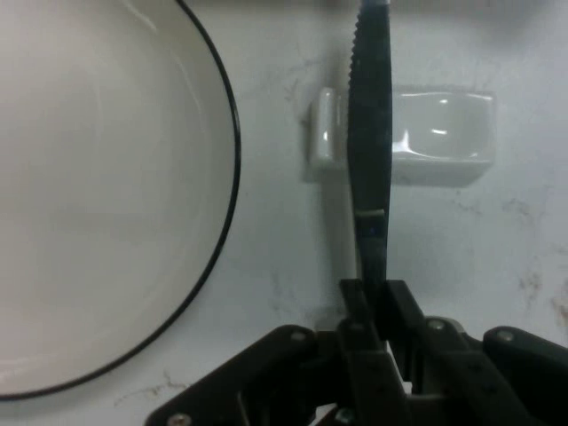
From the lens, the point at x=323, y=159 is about 0.209 m away.
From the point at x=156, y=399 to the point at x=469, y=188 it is 0.149 m.
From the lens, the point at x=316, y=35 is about 0.227 m away.
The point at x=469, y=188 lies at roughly 0.218 m from the camera.
